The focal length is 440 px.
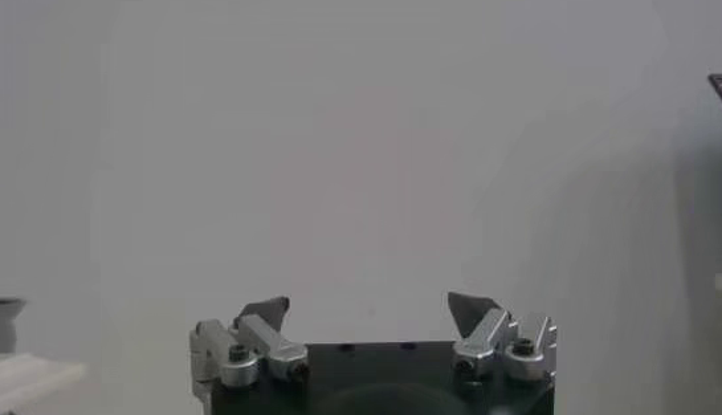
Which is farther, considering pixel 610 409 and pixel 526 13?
pixel 526 13

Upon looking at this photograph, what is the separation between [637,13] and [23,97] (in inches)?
31.63

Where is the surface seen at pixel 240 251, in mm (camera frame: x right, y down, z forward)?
(-144, 52, 518)

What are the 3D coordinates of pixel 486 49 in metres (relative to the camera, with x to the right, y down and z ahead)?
(0.162, -0.204, 0.565)

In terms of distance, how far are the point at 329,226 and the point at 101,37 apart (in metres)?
0.379

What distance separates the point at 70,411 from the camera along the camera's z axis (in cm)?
48.7

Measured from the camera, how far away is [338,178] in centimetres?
53.5

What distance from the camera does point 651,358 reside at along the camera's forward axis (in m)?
0.519

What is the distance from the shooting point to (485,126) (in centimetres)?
55.1

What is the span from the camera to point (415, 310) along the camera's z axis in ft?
1.690

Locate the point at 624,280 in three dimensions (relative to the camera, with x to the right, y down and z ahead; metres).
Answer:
(0.323, 0.089, 0.532)

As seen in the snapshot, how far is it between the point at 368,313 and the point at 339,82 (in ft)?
0.939

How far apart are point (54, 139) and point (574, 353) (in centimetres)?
68.3

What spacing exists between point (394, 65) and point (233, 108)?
209mm

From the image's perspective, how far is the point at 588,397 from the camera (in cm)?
50.9

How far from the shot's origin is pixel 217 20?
0.560 meters

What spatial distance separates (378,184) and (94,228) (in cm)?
34.7

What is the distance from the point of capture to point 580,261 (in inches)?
20.97

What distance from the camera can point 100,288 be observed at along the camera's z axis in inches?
20.08
